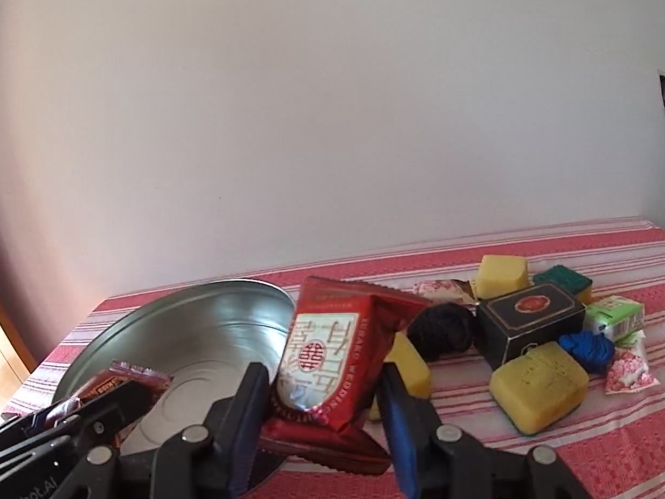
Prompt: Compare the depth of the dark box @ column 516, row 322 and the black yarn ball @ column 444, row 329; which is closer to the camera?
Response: dark box

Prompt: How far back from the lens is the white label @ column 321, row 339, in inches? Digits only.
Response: 4.3

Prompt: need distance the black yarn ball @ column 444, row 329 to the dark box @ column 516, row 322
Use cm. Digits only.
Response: 6.2

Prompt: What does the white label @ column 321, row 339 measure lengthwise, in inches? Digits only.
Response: 1.3

